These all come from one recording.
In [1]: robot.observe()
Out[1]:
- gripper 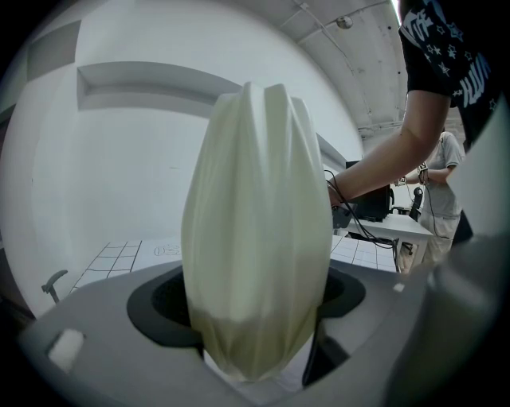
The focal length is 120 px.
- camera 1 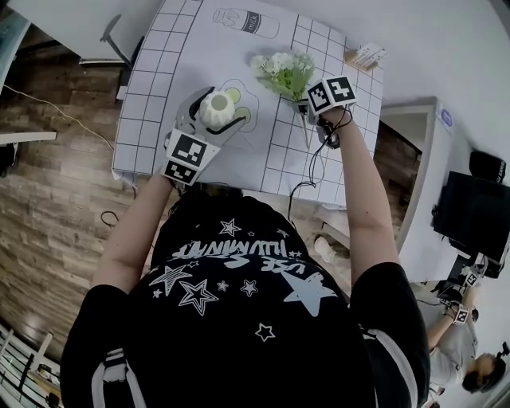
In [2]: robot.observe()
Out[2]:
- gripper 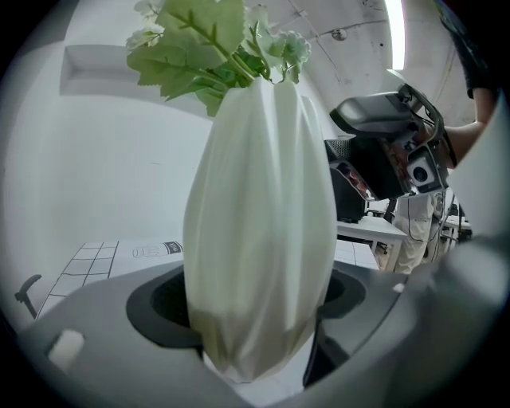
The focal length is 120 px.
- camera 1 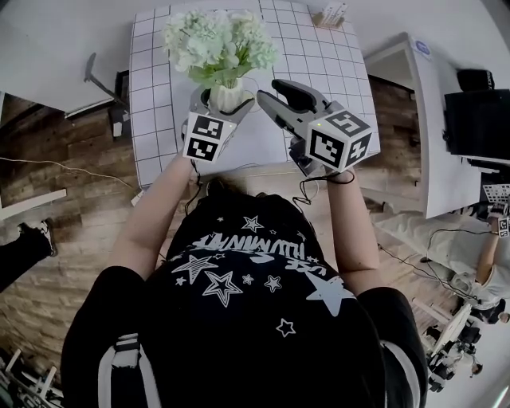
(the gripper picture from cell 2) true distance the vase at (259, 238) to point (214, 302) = 2 in
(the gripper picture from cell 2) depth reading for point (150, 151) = 15 in
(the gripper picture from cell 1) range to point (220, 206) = 3 in
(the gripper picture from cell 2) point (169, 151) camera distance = 18 in
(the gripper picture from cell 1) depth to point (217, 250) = 3 in
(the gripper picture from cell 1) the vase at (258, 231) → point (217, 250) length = 1 in
